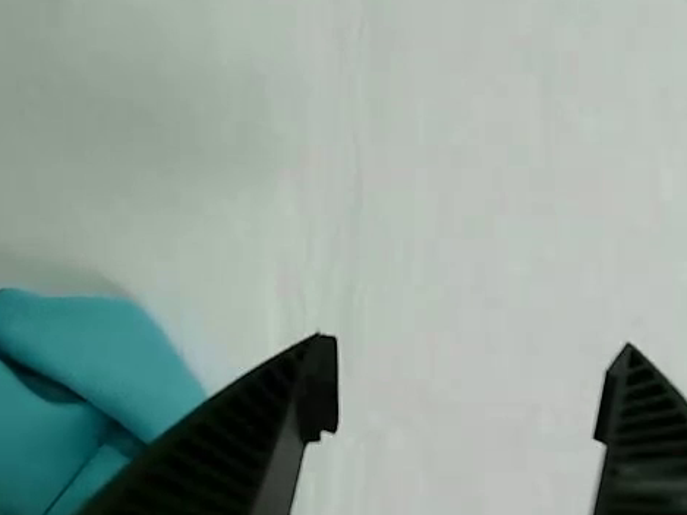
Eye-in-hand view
Relative to the camera, the point at x=0, y=223 sits at a depth of 0.255 metres.
In the real scene, the point at x=646, y=463 and the point at x=198, y=3 are separated by 0.217 metres, point to point.
The point at x=85, y=391 appears at a camera distance of 0.212 metres.
Between the point at x=198, y=3 and the point at x=646, y=463, the one more in the foreground is the point at x=646, y=463.
In the real scene, the point at x=85, y=391 and the point at x=44, y=261 are separated by 0.066 metres, point to point.
The estimated depth of the point at x=503, y=157 from the camera is 0.235 metres.
The camera sees the point at x=569, y=144 at a depth of 0.233 metres.
The distance between the lens and the point at x=44, y=261 is 0.254 metres.
